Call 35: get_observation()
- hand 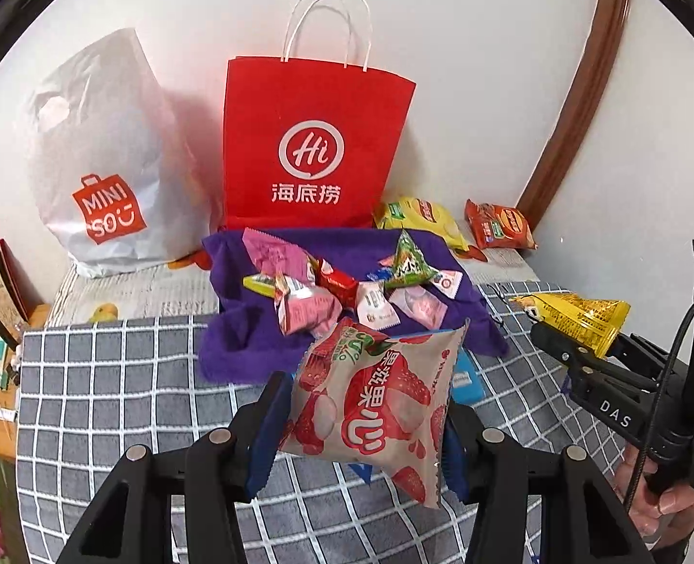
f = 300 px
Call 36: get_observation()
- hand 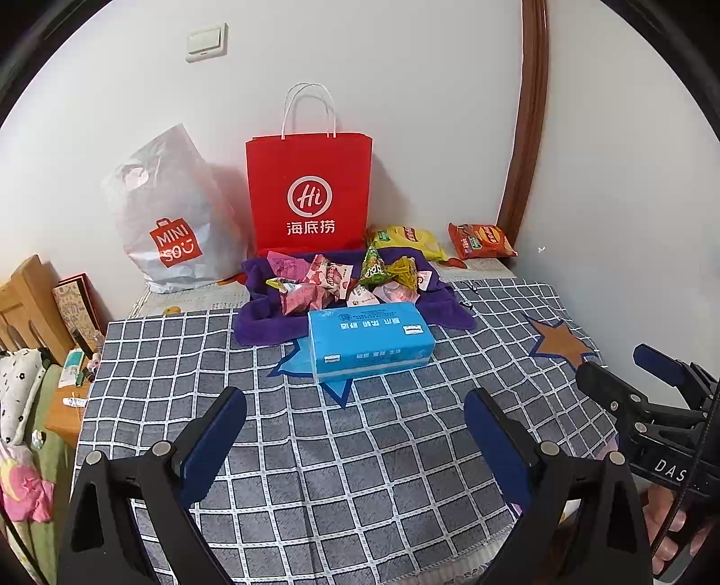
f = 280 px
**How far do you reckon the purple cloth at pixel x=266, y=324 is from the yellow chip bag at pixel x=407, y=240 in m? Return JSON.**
{"result_m": 0.390}

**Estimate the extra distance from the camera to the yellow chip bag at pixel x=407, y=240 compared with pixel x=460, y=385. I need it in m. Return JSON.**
{"result_m": 0.264}

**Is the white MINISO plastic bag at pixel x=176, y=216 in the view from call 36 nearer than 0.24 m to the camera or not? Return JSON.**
{"result": false}

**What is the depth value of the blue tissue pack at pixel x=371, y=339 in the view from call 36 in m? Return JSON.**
{"result_m": 0.339}

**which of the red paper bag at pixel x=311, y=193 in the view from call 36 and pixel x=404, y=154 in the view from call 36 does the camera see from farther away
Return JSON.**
{"result": "pixel x=404, y=154 in the view from call 36"}

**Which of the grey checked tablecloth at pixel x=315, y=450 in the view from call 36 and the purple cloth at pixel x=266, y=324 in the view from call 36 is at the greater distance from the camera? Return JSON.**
{"result": "purple cloth"}

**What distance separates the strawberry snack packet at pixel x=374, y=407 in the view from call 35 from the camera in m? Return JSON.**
{"result_m": 0.094}

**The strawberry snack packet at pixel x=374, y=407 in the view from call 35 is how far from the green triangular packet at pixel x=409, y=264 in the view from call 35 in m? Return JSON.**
{"result_m": 0.289}

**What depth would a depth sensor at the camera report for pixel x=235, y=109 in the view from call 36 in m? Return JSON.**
{"result_m": 0.414}

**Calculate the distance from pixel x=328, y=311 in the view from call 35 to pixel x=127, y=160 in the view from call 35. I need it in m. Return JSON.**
{"result_m": 0.282}

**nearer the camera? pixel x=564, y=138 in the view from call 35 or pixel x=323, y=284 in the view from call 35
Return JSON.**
{"result": "pixel x=323, y=284 in the view from call 35"}

